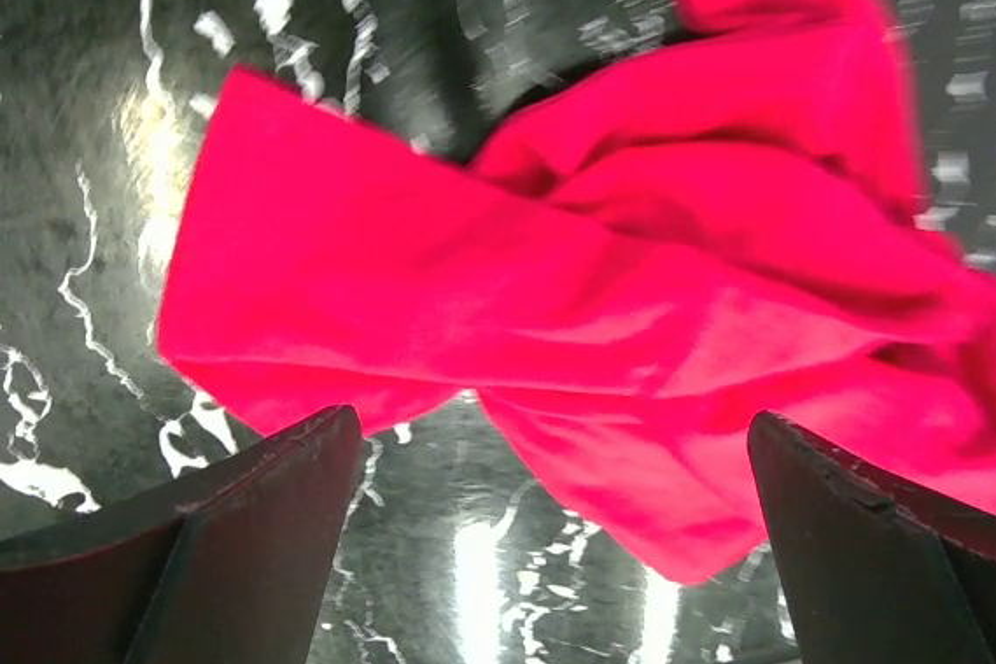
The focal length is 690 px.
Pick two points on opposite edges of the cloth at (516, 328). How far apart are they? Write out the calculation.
Physical size: about 27.9 cm
Edge pixels: (255, 428), (919, 176)
Size in pixels = sqrt((919 - 255)^2 + (428 - 176)^2) = 710 px
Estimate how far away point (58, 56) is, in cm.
19.5
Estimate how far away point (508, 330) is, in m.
0.230
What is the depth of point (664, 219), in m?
0.231
